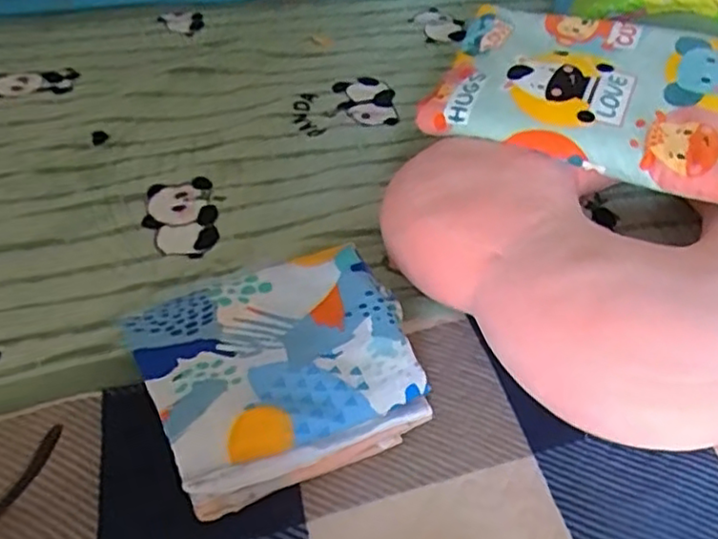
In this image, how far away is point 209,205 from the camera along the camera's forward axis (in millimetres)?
780

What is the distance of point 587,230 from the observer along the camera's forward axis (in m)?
0.589

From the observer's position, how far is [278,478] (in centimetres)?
50.7

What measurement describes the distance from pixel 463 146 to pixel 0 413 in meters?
0.482

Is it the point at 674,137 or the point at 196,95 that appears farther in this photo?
the point at 196,95

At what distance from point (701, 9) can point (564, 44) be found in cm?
29.9

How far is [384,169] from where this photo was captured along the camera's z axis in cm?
83.5

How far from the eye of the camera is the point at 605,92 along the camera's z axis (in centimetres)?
68.1

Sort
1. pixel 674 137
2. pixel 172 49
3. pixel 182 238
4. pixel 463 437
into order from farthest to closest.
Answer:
pixel 172 49 → pixel 182 238 → pixel 674 137 → pixel 463 437

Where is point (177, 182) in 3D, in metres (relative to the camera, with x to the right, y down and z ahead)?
(-0.210, -0.103, 0.806)

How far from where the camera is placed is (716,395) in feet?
1.564

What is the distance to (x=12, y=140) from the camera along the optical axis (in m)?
0.911

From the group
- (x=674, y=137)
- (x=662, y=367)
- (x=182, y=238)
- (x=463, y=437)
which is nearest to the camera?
(x=662, y=367)

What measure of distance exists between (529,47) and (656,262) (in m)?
0.334

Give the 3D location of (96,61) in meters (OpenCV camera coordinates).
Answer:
(-0.409, -0.329, 1.091)

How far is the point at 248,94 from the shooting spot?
0.977 metres

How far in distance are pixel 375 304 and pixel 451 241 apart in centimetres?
9.8

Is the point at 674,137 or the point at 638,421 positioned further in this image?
the point at 674,137

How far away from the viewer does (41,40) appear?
1110mm

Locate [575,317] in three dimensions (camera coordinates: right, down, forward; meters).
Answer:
(0.173, 0.038, 0.510)

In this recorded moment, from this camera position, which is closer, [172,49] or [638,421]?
[638,421]

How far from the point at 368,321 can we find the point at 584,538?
0.768 feet

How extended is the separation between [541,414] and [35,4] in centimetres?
107.0
